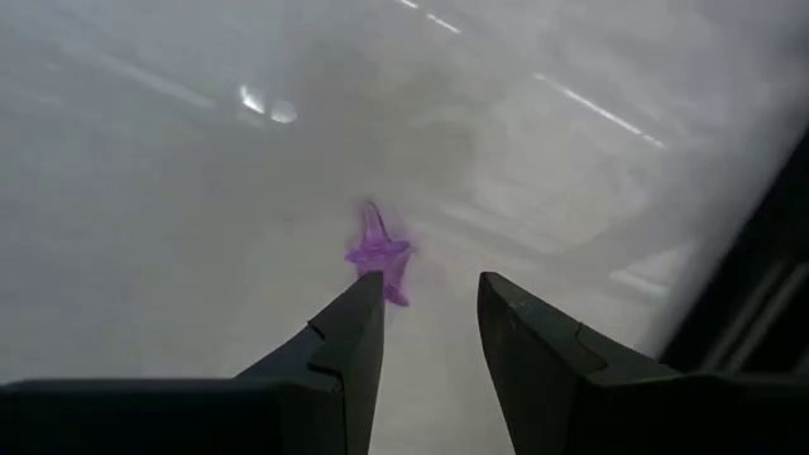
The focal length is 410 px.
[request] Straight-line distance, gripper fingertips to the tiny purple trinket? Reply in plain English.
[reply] That's about 5.1 centimetres.
